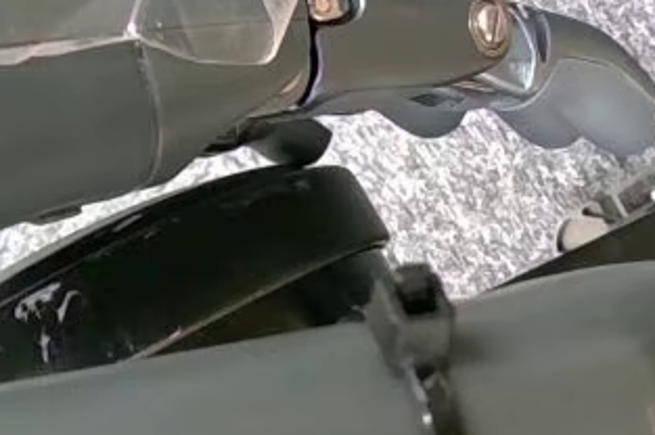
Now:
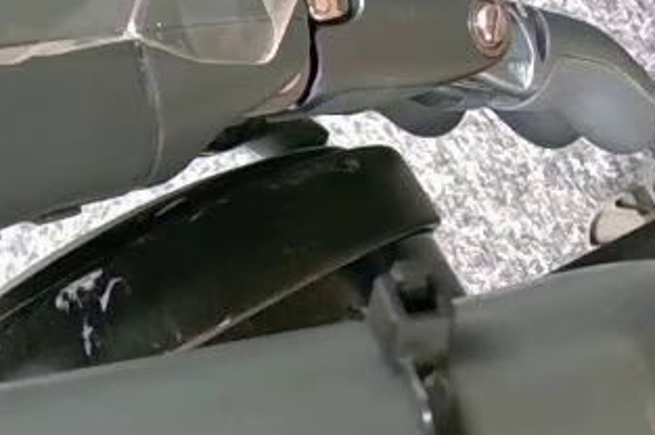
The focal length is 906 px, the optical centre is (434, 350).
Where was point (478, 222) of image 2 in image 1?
[448, 227]
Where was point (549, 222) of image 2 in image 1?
[517, 229]
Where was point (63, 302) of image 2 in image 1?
[23, 312]
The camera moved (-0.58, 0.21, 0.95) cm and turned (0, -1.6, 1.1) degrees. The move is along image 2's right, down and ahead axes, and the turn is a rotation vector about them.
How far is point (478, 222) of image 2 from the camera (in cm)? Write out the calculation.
Match in image 1: (448, 227)
Lens distortion: small
Without the rotation = (448, 227) rotated by (0, 1.6, -1.1) degrees = (471, 226)
Parallax in x = 471 - 478 = -7 px, too small to triangulate
Depth by eye ~ 79.5 cm
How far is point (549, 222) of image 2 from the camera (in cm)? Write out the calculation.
Match in image 1: (517, 229)
Lens distortion: small
Without the rotation = (517, 229) rotated by (0, 1.6, -1.1) degrees = (540, 227)
Parallax in x = 540 - 549 = -9 px, too small to triangulate
Depth by eye ~ 76.5 cm
